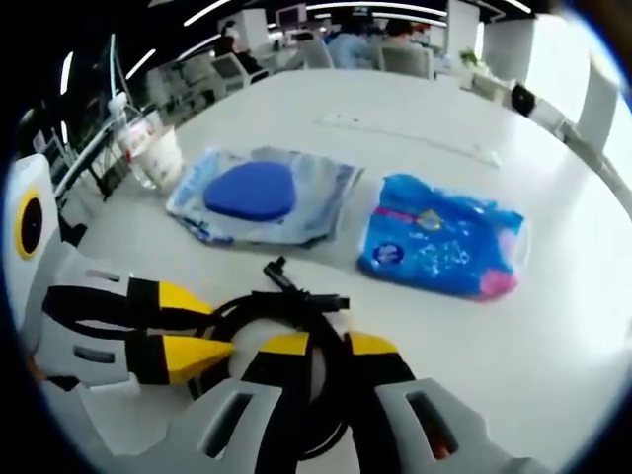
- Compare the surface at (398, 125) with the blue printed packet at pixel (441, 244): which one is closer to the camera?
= blue printed packet at pixel (441, 244)
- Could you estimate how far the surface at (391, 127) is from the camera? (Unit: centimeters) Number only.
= 27.4
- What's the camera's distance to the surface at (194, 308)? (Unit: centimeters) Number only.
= 10.5
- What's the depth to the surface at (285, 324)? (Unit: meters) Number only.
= 0.132
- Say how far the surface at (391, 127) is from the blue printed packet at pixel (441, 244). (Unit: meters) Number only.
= 0.222
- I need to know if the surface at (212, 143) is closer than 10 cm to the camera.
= No
